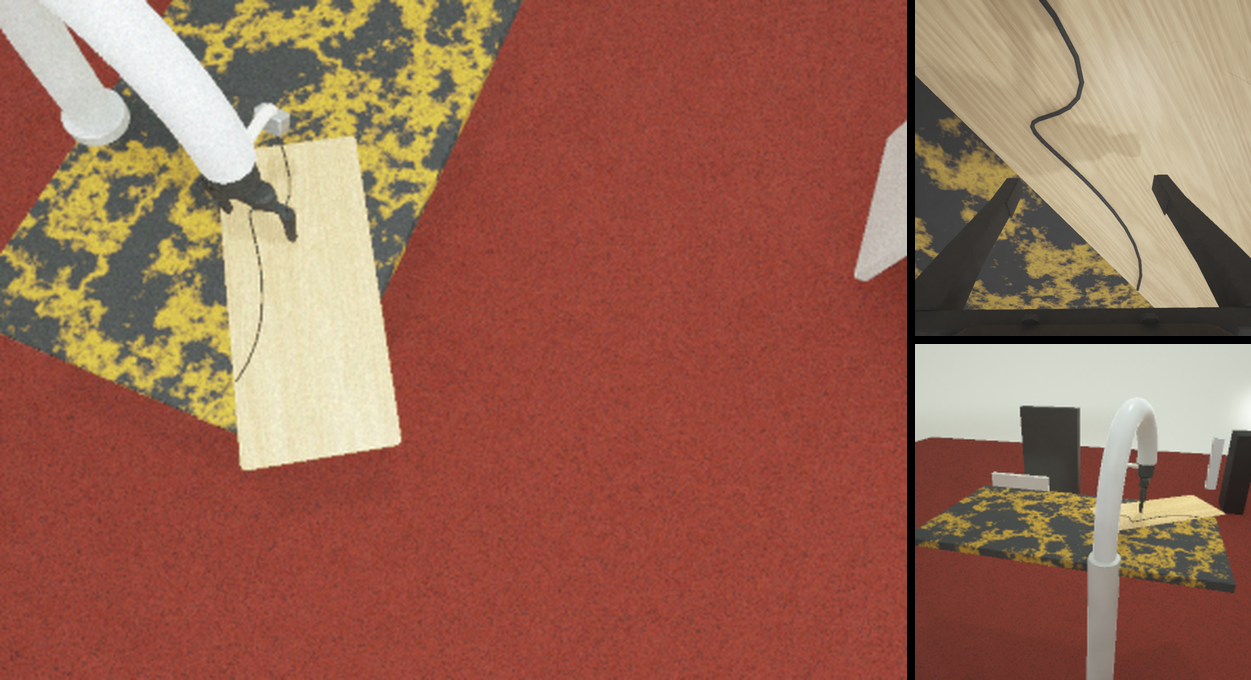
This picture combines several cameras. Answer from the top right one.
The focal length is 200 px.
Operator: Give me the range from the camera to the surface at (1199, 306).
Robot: Approximately 29.4 centimeters
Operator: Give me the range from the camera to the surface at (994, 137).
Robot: Approximately 16.9 centimeters
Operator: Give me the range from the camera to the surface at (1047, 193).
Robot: Approximately 19.7 centimeters
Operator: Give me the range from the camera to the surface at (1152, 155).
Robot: Approximately 17.5 centimeters
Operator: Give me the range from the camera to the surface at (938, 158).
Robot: Approximately 18.0 centimeters
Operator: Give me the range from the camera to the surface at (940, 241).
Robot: Approximately 23.5 centimeters
